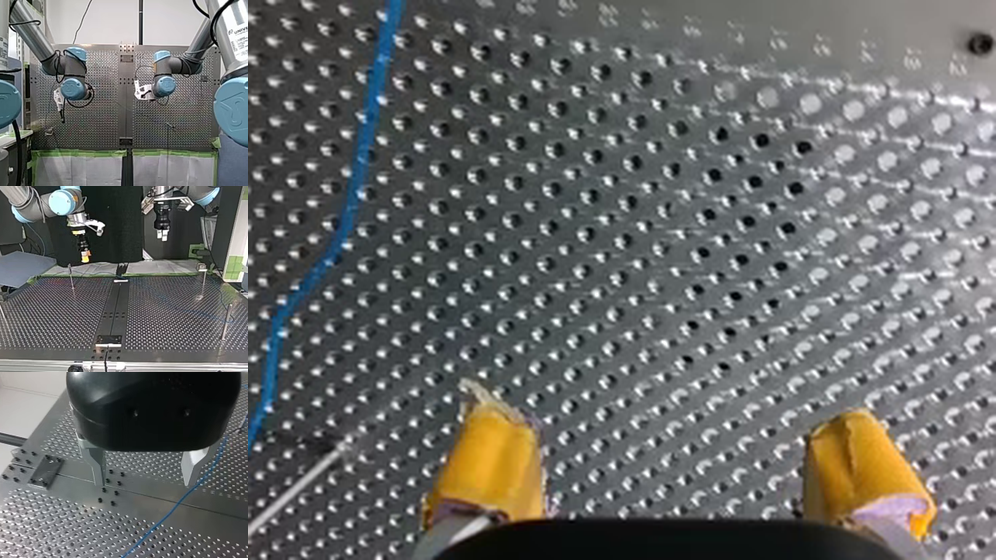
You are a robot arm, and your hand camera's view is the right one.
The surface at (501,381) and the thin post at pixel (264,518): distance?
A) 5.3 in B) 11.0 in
A) 5.3 in
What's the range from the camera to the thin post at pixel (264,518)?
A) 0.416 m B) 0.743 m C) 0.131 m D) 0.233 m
A) 0.416 m
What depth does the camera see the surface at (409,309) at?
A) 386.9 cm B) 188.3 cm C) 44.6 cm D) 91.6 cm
C) 44.6 cm
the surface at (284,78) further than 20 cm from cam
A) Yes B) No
A) Yes
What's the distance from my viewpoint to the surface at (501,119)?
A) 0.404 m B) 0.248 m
A) 0.404 m
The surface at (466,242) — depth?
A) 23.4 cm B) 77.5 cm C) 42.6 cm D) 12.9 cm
C) 42.6 cm
